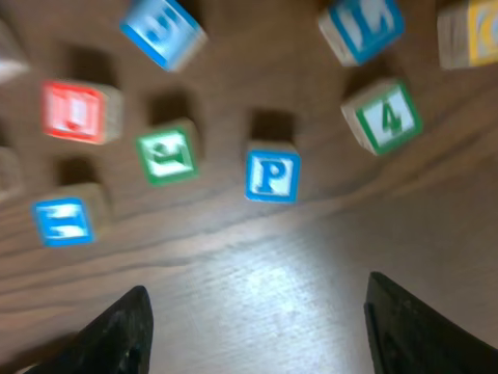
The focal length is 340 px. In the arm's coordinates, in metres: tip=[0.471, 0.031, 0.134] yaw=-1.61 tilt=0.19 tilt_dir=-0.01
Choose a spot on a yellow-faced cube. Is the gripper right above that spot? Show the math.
Yellow-faced cube: at (483, 25)
Spot straight below the gripper: (250, 200)
Offset right in the picture ≈ 0.120 m
Offset up in the picture ≈ 0.096 m
Picture right, in the arm's axes = (cos(yaw), sin(yaw)) = (cos(-1.61), sin(-1.61)) = (-0.039, -0.999)
Picture up, in the arm's axes = (-sin(yaw), cos(yaw)) = (0.999, -0.039)
Move = offset right * picture right + offset up * picture up = 0.120 * (-0.039, -0.999) + 0.096 * (0.999, -0.039) = (0.091, -0.124) m
Target = tip + move = (0.471, 0.031) + (0.091, -0.124) = (0.562, -0.093) m
Length of the move = sqrt(0.091^2 + (-0.124)^2) = 0.154 m
Lined up (within 0.02 m)? 0.154 >= 0.02, so no
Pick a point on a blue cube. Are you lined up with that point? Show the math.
Blue cube: at (274, 165)
Spot straight below the gripper: (250, 200)
Offset right in the picture ≈ 0.013 m
Offset up in the picture ≈ 0.021 m
Picture right, in the arm's axes = (cos(yaw), sin(yaw)) = (cos(-1.61), sin(-1.61)) = (-0.039, -0.999)
Picture up, in the arm's axes = (-sin(yaw), cos(yaw)) = (0.999, -0.039)
Move = offset right * picture right + offset up * picture up = 0.013 * (-0.039, -0.999) + 0.021 * (0.999, -0.039) = (0.020, -0.014) m
Target = tip + move = (0.471, 0.031) + (0.020, -0.014) = (0.491, 0.017) m
Length of the move = sqrt(0.020^2 + (-0.014)^2) = 0.024 m
Lined up (within 0.02 m)? 0.024 >= 0.02, so no
